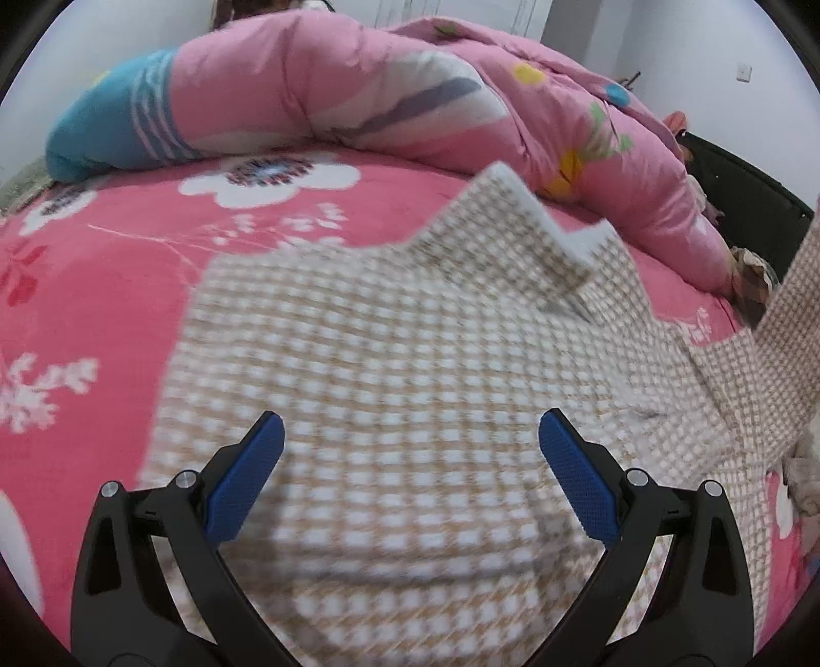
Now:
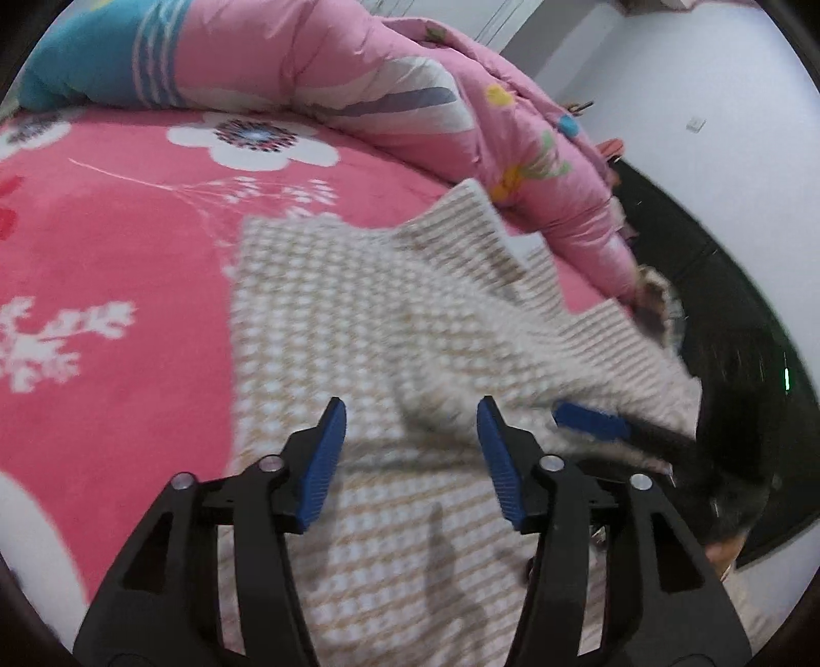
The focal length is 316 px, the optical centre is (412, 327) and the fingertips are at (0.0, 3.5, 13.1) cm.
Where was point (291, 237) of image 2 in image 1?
[248, 273]
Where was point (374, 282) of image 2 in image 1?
[350, 314]
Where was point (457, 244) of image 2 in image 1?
[489, 249]
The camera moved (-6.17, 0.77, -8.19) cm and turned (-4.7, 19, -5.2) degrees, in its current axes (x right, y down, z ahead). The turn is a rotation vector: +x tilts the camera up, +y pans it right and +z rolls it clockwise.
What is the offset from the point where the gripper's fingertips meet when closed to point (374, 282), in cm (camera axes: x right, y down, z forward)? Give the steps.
In image 1: (350, 314)
Lens distortion: small
Without the rotation = (350, 314) rotated by (4.7, -19, 5.2) degrees = (231, 273)
Parallax in x = 231 - 374 = -143 px
Pixels from centre = 231 - 412 = -181 px
Depth = (focal length * move right - pixels from centre * move ahead) / parallax = (316 * (-6.17) - (-181) * (-8.19)) / (-143) = (-1949.72 - 1482.39) / (-143) = -3432.11 / (-143) = 24.0 cm
Right of the camera = (x - centre x) * depth / focal length = (374 - 412) * 24.0 / 316 = -2.9 cm
Down from the camera = (y - centre y) * depth / focal length = (282 - 327) * 24.0 / 316 = -3.4 cm
From the fingertips = (right, down, depth) - fingertips = (-2.9, -3.4, 24.0) - (0.0, 3.5, 13.1) = (-2.9, -6.9, 10.9) cm
Between the fingers? no
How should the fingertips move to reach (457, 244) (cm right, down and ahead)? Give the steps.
In image 1: (489, 249)
Lens distortion: small
Without the rotation = (489, 249) rotated by (4.7, -19, 5.2) degrees = (391, 226)
Parallax in x = 391 - 457 = -66 px
Pixels from centre = 391 - 412 = -21 px
Depth = (focal length * move right - pixels from centre * move ahead) / parallax = (316 * (-6.17) - (-21) * (-8.19)) / (-66) = (-1949.72 - 171.99) / (-66) = -2121.71 / (-66) = 32.1 cm
Right of the camera: about 4.8 cm
Down from the camera: about -8.6 cm
From the fingertips = (right, down, depth) - fingertips = (4.8, -8.6, 32.1) - (0.0, 3.5, 13.1) = (4.8, -12.1, 19.0) cm
Between the fingers? no
